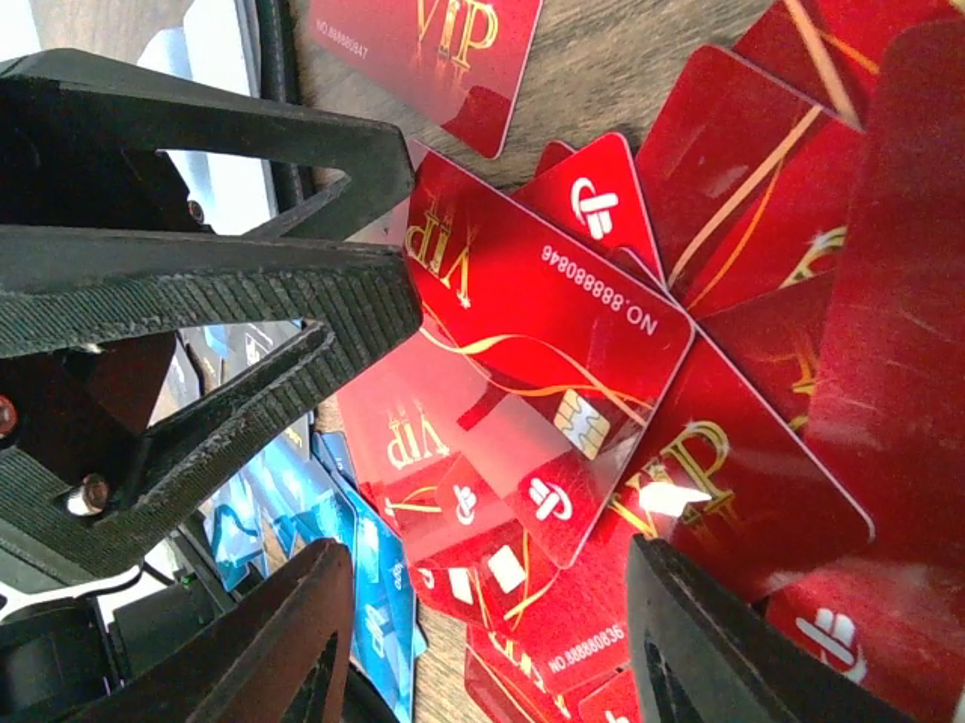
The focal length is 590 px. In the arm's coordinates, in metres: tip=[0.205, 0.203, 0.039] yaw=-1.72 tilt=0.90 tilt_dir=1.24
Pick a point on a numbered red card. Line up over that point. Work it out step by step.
Numbered red card: pixel (575, 347)
Where the gripper would land: (588, 522)
Error right in the picture: about -0.005 m
Error up in the picture: about 0.033 m
Picture right, in the arm's axes = (cos(yaw), sin(yaw)) = (cos(-1.72), sin(-1.72)) = (-0.149, -0.989)
Picture up, in the arm's axes = (-sin(yaw), cos(yaw)) = (0.989, -0.149)
Move = error right * picture right + error up * picture up = -0.005 * (-0.149, -0.989) + 0.033 * (0.989, -0.149) = (0.033, 0.000) m
New position = tip + move = (0.205, 0.203) + (0.033, 0.000) = (0.238, 0.203) m
Length of the move = sqrt(0.033^2 + 0.000^2) = 0.033 m
Lined up before moving (within 0.02 m)? 0.033 >= 0.02, so no
